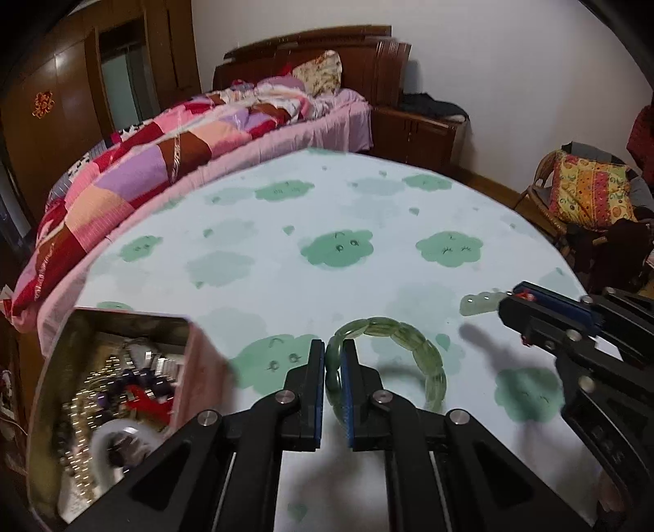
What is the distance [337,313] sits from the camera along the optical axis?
181mm

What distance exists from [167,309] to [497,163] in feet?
6.17

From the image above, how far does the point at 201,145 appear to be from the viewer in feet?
2.35

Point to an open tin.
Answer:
(122, 393)

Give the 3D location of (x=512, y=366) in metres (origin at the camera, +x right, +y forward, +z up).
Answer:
(0.132, 0.139, -0.061)

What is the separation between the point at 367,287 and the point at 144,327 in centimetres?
17.2

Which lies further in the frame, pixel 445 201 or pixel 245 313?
pixel 445 201

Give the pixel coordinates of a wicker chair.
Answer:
[543,199]

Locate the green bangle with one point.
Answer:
(413, 344)

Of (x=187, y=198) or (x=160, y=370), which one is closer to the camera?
(x=160, y=370)

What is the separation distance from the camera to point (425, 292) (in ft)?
0.62

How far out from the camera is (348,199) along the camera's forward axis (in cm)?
26.8

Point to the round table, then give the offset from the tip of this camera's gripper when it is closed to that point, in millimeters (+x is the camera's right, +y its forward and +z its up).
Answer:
(368, 212), offset (40, 121, 106)

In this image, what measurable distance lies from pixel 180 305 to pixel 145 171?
2.325 feet

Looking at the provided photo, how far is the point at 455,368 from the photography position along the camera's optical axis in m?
0.15

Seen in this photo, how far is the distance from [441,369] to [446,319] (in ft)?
0.21

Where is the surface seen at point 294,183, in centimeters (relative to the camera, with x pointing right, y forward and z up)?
(-4.4, 29.3, 12.1)

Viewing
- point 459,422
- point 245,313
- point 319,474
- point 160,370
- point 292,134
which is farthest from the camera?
point 292,134

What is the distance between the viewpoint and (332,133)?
1090 millimetres

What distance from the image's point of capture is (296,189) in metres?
0.28

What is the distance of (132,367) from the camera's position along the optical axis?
0.13m
